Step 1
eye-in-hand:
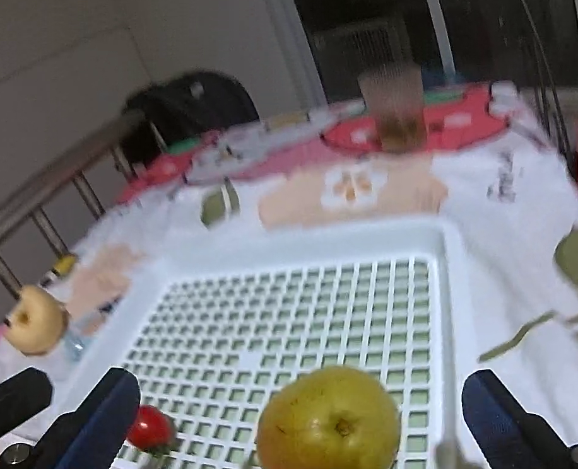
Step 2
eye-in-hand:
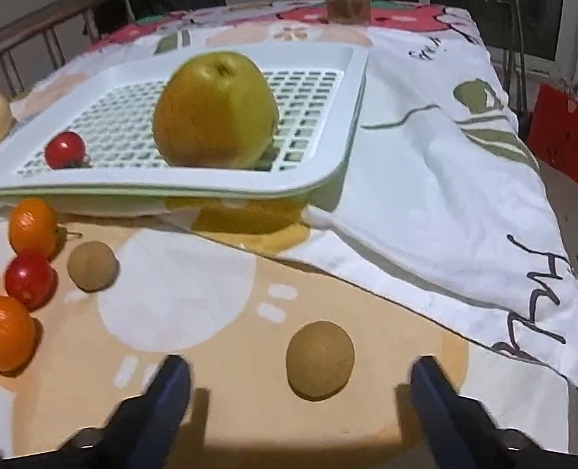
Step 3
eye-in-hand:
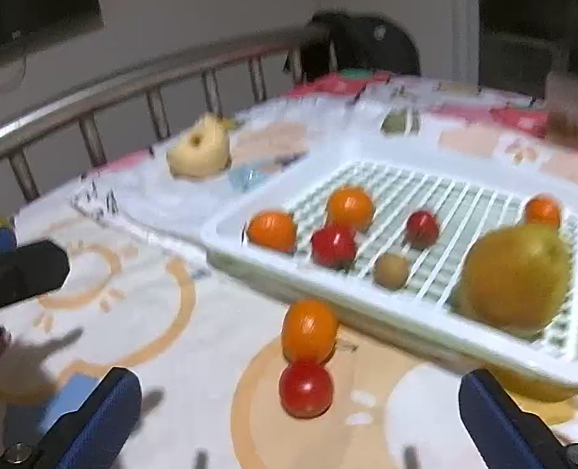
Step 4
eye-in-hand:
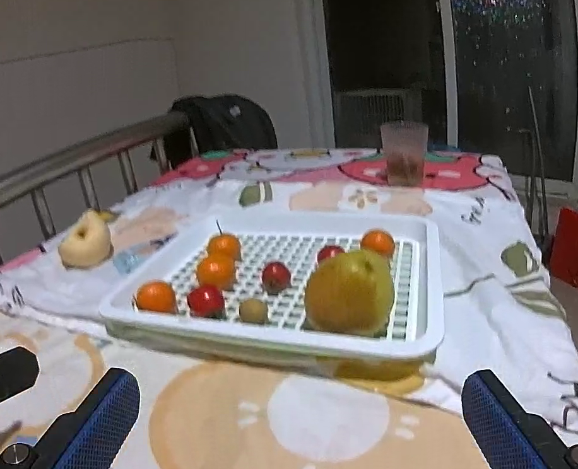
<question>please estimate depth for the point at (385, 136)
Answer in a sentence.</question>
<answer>From the viewpoint of this photo, the point at (385, 136) is 67.2cm away.</answer>
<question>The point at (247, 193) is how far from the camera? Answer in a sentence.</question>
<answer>The point at (247, 193) is at a depth of 67.3cm.</answer>
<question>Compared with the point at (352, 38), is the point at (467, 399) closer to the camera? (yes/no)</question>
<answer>Yes</answer>
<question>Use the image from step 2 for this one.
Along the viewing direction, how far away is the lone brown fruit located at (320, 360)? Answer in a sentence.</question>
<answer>The z-distance from the camera to the lone brown fruit located at (320, 360) is 12.8cm.</answer>
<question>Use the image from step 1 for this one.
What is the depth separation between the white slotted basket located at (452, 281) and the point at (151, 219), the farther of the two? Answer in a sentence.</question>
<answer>Relative to the camera, the point at (151, 219) is deeper than the white slotted basket located at (452, 281) by 32.7cm.</answer>
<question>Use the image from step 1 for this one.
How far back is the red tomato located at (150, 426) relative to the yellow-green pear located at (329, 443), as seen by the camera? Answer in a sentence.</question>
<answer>The additional distance from the camera to the red tomato located at (150, 426), beyond the yellow-green pear located at (329, 443), is 8.3cm.</answer>
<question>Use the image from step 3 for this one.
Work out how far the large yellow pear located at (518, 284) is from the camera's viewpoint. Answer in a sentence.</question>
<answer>The z-distance from the camera to the large yellow pear located at (518, 284) is 17.9cm.</answer>
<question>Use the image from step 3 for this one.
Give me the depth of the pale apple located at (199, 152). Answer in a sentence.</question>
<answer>Seen from the camera, the pale apple located at (199, 152) lies at a depth of 46.6cm.</answer>
